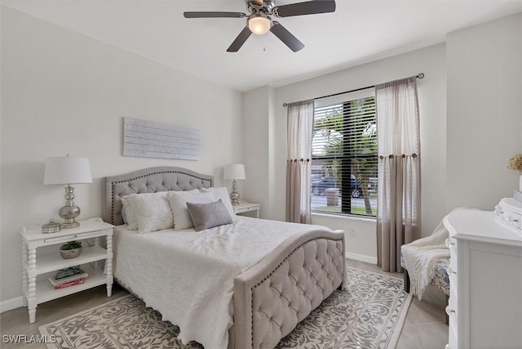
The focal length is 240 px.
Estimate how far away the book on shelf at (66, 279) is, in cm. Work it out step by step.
Edges: (50, 283), (87, 272)
Actual size ≈ 36.4 cm
Size in the image = √((87 − 50)² + (283 − 272)²) = 39 px
Distance = focal length × actual size / size in the image = 240 × 36.4 / 39 = 224.0 cm
